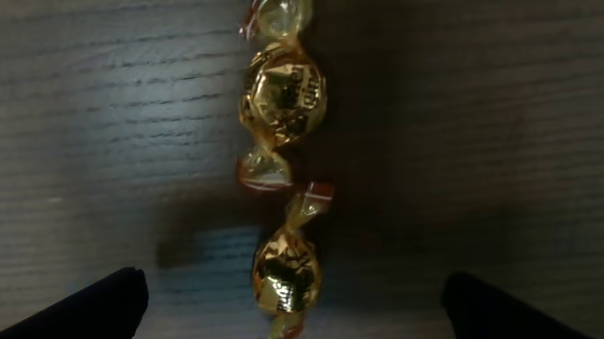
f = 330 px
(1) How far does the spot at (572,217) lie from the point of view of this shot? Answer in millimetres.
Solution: Approximately 105 mm
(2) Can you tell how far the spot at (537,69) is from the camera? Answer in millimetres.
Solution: Approximately 93 mm
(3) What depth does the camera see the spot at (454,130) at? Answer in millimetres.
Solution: Approximately 97 mm
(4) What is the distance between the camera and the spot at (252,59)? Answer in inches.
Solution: Approximately 4 in
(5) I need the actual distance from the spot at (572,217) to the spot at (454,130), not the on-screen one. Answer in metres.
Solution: Approximately 0.05 m
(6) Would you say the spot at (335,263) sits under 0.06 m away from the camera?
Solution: No
